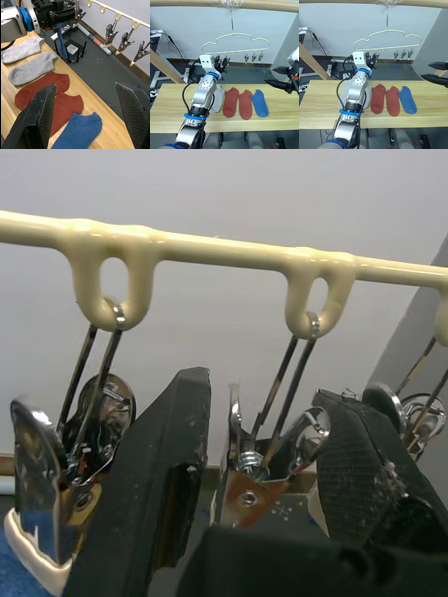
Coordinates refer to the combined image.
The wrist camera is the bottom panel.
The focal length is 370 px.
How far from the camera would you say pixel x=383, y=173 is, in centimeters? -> About 61.7 cm from the camera.
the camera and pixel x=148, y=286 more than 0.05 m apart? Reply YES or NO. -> YES
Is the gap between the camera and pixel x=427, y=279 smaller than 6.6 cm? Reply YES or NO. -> NO
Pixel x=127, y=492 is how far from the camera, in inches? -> Around 2.3 in.
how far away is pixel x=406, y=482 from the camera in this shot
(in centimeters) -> Pixel x=406, y=482 sits about 6.3 cm away.
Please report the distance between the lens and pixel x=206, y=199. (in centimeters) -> It's roughly 59.6 cm from the lens.
